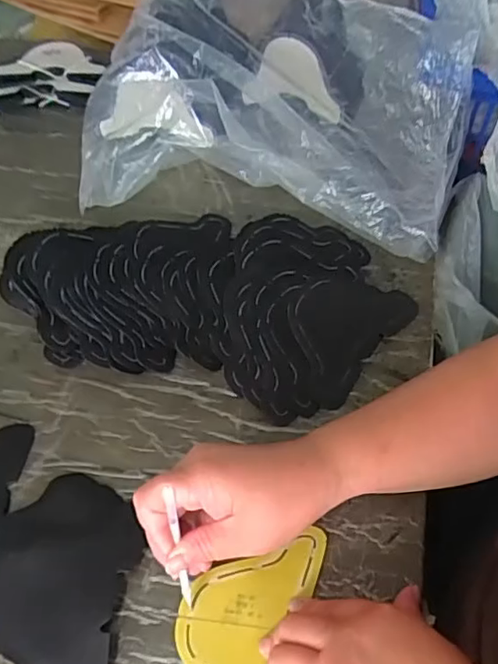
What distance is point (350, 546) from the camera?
39.0 cm

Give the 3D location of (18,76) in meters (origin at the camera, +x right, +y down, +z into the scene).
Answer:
(-0.271, -0.298, 0.719)

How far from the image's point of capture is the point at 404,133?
599 millimetres

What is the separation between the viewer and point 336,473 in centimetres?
33.5

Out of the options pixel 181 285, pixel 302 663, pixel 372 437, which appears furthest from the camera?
pixel 181 285

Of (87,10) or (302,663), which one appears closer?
(302,663)

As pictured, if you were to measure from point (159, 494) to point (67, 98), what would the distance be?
1.890 ft

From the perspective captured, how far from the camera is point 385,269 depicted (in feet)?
1.815

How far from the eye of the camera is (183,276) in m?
0.533

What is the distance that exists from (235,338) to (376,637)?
0.269 meters

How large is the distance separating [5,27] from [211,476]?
2.861 feet

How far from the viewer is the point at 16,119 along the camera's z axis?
717mm

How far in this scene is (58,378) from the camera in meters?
0.496

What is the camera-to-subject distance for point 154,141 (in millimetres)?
591

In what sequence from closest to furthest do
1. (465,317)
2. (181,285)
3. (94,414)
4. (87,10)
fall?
(94,414) < (181,285) < (465,317) < (87,10)

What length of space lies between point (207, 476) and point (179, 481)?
16 millimetres

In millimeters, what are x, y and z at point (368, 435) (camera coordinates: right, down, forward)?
(76, 65, 350)

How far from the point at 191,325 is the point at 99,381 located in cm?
9.2

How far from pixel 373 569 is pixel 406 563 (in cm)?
2.4

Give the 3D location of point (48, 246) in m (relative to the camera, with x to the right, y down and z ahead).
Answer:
(-0.179, -0.075, 0.531)

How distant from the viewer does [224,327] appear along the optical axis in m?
0.497

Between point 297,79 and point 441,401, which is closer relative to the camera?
point 441,401

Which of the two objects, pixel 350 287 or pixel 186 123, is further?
pixel 186 123
